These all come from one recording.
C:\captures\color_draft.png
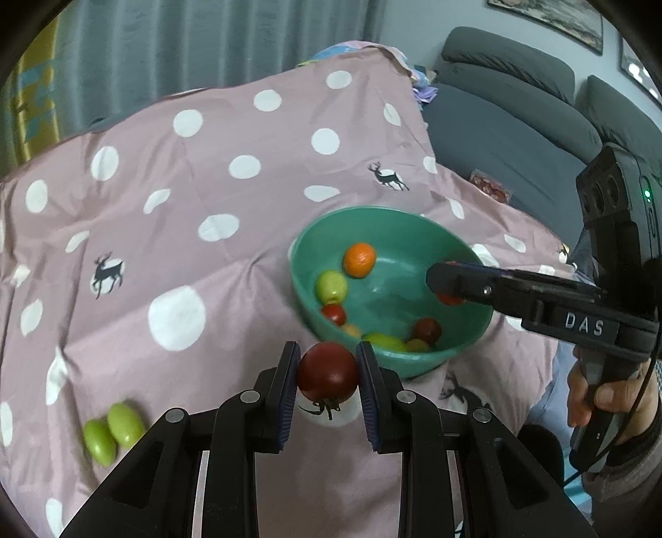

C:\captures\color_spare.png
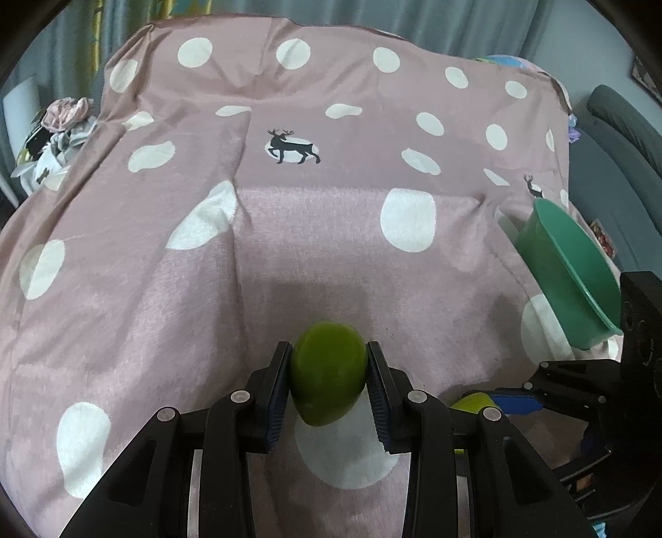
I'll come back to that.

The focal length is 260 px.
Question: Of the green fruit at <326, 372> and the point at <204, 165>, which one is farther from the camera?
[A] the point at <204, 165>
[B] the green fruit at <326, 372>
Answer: [A]

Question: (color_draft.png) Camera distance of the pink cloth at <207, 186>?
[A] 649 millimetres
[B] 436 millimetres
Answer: [B]

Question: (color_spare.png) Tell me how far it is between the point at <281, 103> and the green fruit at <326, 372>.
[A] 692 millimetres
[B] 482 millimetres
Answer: [B]

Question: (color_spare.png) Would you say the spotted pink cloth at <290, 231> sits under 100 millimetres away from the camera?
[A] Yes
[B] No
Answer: [B]

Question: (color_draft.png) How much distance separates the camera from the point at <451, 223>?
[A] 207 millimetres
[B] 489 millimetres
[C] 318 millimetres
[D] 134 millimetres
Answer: [B]

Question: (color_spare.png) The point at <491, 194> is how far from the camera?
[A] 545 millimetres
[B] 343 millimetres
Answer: [B]

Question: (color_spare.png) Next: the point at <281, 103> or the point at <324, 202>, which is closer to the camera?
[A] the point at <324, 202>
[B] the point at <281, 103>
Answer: [A]

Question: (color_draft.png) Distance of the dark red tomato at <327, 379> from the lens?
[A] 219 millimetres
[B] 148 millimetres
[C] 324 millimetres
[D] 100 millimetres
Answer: [D]

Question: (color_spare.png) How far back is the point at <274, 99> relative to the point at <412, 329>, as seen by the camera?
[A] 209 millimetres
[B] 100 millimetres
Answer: [A]

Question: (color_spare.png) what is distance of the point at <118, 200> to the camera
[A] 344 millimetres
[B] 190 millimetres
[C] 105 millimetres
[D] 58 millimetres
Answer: [B]

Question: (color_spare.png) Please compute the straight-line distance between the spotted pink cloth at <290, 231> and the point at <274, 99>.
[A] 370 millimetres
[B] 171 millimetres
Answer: [A]

